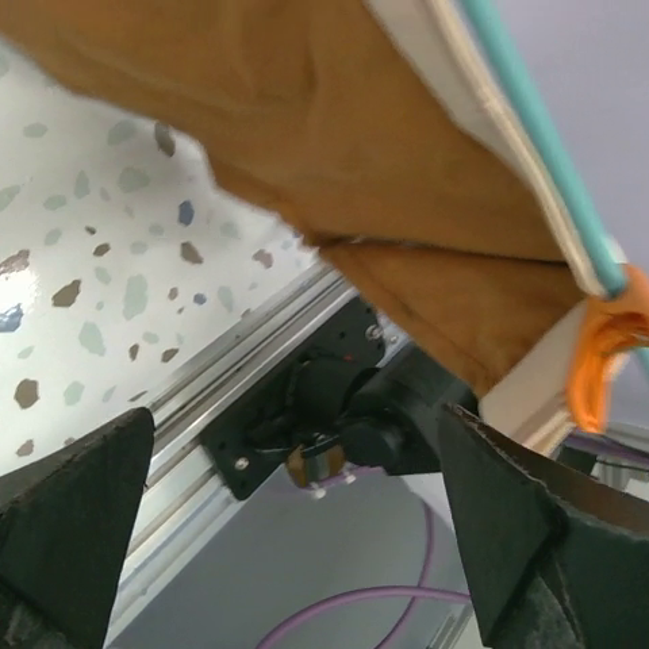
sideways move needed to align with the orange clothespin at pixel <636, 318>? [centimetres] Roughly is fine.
Right: 9 centimetres

